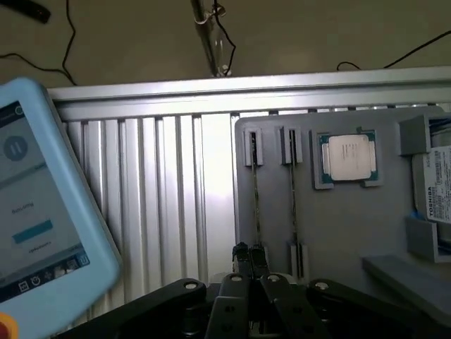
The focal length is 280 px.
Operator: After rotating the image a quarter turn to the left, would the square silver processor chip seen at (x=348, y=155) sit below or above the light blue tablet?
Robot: above
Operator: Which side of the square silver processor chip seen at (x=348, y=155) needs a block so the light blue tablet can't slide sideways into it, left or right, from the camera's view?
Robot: left
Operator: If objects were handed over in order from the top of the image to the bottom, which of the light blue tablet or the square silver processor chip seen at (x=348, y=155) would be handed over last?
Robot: the light blue tablet
